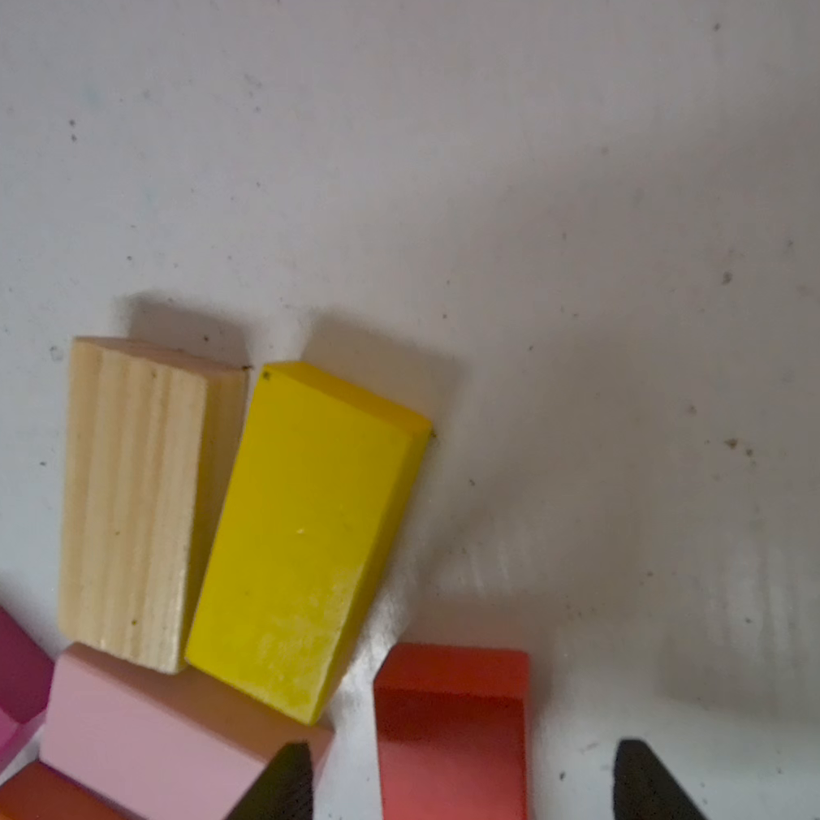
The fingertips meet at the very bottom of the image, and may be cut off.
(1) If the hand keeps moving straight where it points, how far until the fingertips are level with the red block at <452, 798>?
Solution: 10 millimetres.
